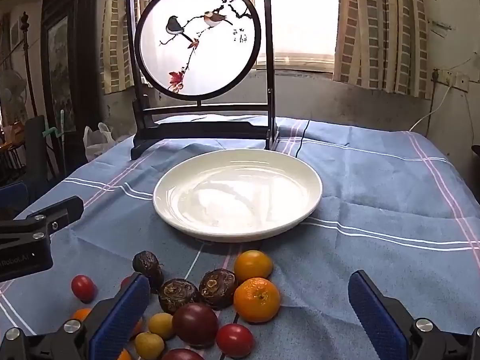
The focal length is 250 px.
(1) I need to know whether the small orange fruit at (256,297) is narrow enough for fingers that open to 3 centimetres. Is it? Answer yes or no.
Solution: no
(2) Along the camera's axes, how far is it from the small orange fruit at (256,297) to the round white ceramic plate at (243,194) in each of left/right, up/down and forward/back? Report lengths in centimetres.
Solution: left by 1.7 centimetres, up by 9.8 centimetres and forward by 18.4 centimetres
